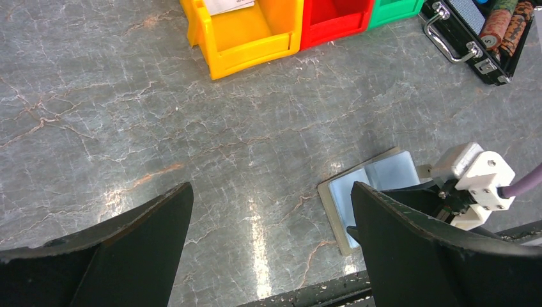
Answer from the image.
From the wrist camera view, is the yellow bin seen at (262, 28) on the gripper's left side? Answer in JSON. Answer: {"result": true}
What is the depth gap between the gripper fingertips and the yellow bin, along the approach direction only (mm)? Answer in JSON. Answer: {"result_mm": 276}
